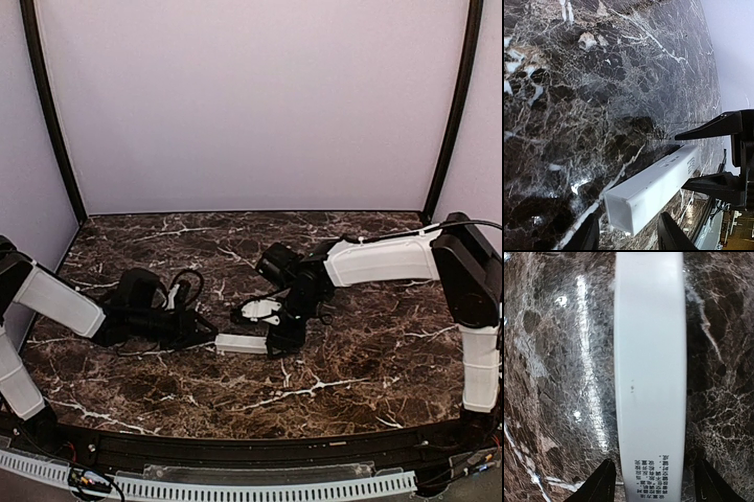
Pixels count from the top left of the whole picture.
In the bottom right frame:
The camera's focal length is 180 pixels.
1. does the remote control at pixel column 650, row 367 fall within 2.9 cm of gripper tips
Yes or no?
No
